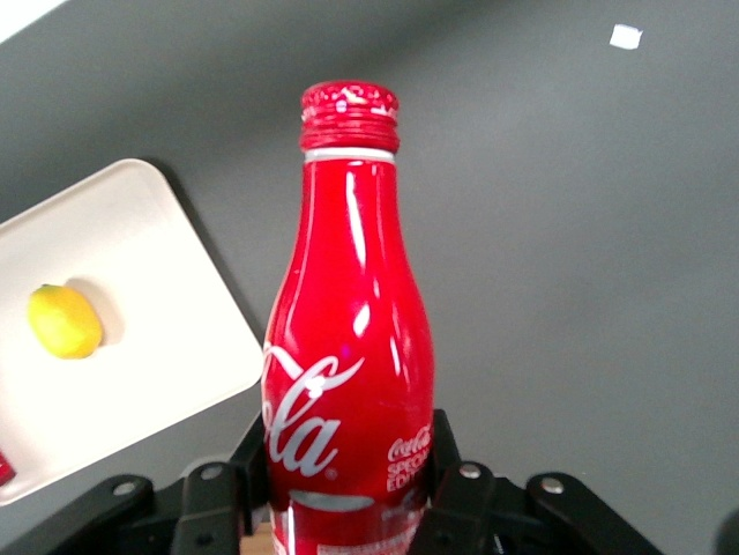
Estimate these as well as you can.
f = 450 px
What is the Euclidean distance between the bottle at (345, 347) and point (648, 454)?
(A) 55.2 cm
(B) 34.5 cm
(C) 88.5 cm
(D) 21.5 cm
A
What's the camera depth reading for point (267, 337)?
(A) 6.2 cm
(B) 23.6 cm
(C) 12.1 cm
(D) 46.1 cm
C
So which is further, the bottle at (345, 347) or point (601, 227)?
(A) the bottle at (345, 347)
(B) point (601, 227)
B
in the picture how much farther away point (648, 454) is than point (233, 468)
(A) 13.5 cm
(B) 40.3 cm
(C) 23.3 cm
B
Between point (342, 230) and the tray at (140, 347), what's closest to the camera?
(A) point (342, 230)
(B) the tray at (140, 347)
A
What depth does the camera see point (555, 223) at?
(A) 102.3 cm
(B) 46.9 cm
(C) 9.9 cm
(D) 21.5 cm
B
